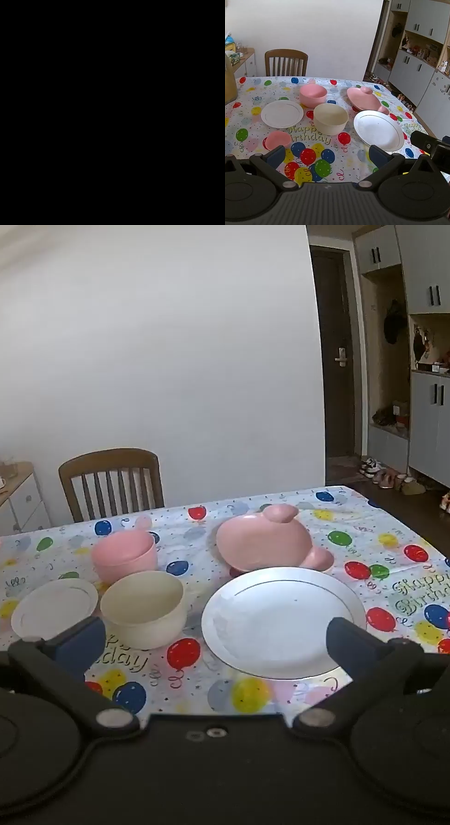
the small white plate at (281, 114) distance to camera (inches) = 17
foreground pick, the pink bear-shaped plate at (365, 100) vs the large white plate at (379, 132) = large white plate
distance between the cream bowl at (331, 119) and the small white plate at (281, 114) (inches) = 7
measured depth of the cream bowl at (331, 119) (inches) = 18
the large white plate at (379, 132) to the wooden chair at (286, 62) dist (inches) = 45
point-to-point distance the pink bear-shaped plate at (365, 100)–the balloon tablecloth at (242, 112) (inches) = 22
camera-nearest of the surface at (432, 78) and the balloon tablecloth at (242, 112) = balloon tablecloth at (242, 112)
